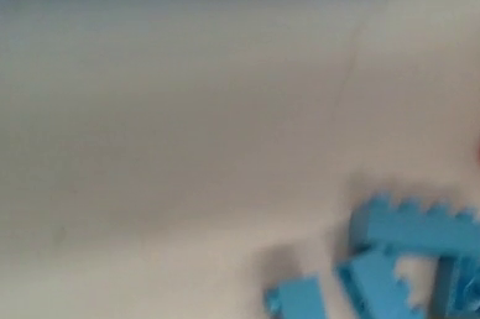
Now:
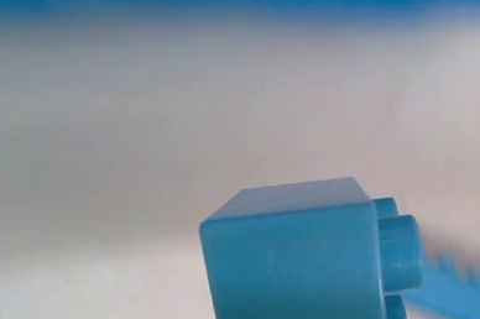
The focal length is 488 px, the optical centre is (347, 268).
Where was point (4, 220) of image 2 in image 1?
[5, 181]
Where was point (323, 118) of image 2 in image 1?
[298, 71]
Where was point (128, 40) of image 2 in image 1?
[108, 5]
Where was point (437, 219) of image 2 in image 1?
[410, 160]
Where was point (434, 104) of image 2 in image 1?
[399, 55]
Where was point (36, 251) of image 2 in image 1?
[39, 208]
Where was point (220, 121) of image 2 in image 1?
[203, 79]
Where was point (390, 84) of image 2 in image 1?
[357, 38]
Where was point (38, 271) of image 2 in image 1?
[44, 227]
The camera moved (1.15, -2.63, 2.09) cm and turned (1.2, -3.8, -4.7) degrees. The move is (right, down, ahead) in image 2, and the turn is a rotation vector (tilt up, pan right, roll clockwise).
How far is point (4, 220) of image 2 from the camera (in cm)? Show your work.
Match in image 1: (5, 181)
Lens distortion: small
With the camera's turn undone = (5, 181) rotated by (-1.2, 3.8, 4.7) degrees = (60, 170)
Shift in x = 60 - 4 = 56 px
Pixels from centre = 60 - 347 = -287 px
Depth = (focal length · move right - pixels from centre · move ahead) / shift = (488 · 1.15 - (-287) · 2.09) / 56 = (561.2 - (-599.83)) / 56 = 1161.03 / 56 = 20.7 cm
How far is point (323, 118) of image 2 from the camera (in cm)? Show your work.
Match in image 1: (298, 71)
Lens distortion: small
With the camera's turn undone = (298, 71) rotated by (-1.2, 3.8, 4.7) degrees = (346, 81)
Shift in y = 81 - 118 = -37 px
Pixels from centre = 81 - 268 = -187 px
Depth = (focal length · move down - pixels from centre · move ahead) / shift = (488 · (-2.63) - (-187) · 2.09) / (-37) = (-1283.44 - (-390.83)) / (-37) = -892.61 / (-37) = 24.1 cm
